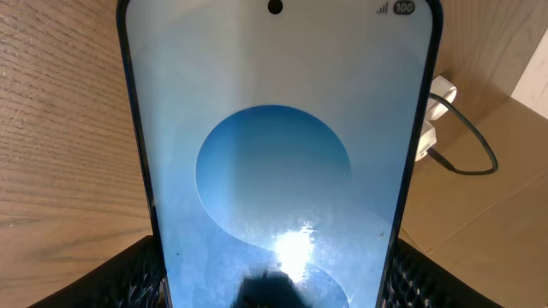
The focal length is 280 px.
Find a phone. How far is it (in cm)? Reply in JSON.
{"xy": [278, 85], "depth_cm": 7.1}
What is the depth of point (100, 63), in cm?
13.4
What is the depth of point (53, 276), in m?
0.24
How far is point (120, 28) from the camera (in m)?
0.07
